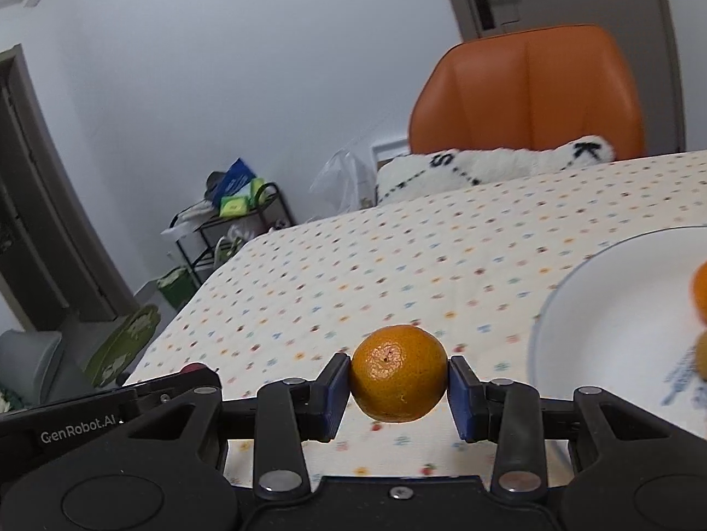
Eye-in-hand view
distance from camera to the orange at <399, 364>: 12.0 centimetres
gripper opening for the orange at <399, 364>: 3.0 centimetres
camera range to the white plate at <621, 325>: 21.3 centimetres
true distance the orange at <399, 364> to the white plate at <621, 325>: 16.0 centimetres
